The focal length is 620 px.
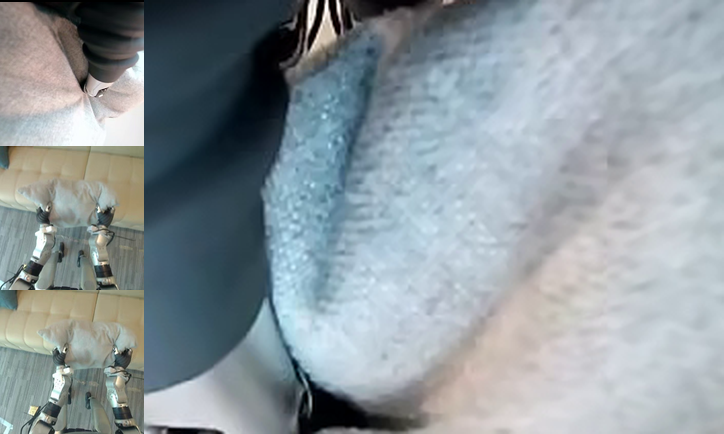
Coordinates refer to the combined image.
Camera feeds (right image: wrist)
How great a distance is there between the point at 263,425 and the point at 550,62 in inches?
2.35

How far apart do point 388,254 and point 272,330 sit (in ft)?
0.06

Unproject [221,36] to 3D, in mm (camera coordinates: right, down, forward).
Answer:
(-18, -16, 52)

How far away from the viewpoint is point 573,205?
2.80 inches

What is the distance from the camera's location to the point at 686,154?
2.58 inches

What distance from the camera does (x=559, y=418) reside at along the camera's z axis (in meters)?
0.07

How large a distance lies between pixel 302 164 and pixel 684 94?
4.1 cm

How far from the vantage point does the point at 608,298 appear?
0.07 meters

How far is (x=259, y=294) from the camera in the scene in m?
0.07

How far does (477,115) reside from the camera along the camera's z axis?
74 mm

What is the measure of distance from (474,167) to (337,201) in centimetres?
1.7

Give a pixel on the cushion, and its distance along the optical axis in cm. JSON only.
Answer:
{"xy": [671, 238], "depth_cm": 6.5}

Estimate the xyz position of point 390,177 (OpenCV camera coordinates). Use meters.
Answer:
(-0.005, -0.005, 0.076)

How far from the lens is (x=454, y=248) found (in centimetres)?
7.6

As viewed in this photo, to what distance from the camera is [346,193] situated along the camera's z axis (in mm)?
77
